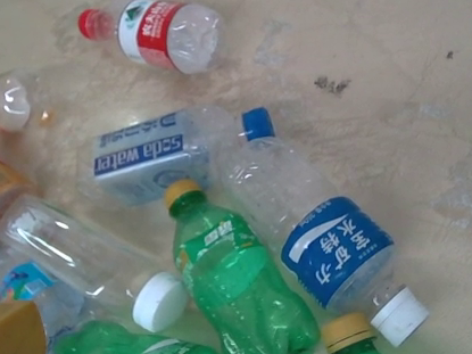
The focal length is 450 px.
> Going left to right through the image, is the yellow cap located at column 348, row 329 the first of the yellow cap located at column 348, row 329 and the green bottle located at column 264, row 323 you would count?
No.
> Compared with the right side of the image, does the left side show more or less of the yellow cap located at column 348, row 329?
Less.
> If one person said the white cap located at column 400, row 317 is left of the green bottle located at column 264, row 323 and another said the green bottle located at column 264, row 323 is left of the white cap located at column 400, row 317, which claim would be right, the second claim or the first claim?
The second claim.
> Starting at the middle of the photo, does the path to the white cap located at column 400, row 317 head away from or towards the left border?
Away from.
